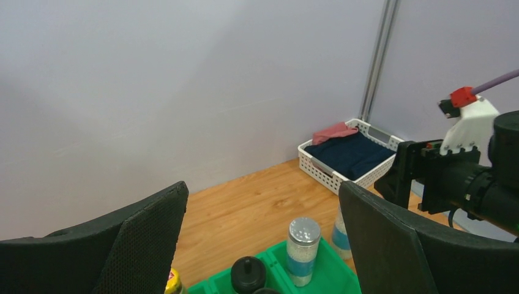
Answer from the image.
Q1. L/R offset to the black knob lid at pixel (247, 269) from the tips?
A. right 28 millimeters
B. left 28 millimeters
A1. B

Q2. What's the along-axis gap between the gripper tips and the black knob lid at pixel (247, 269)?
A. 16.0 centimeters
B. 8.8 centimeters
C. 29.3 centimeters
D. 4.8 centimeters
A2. D

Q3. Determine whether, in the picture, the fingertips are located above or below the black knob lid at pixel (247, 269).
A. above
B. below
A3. A

